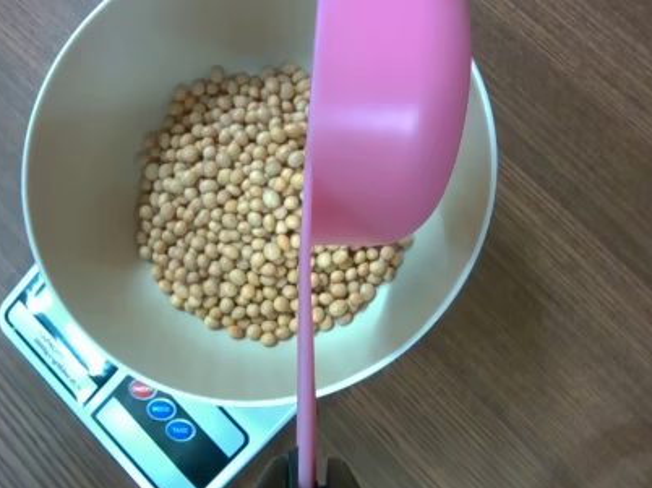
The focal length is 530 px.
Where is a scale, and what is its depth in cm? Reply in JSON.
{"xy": [182, 443], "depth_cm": 26.1}
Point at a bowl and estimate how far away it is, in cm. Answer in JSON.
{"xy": [146, 46], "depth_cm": 21.5}
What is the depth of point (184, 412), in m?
0.261
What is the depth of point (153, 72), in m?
0.226
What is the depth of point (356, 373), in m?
0.174
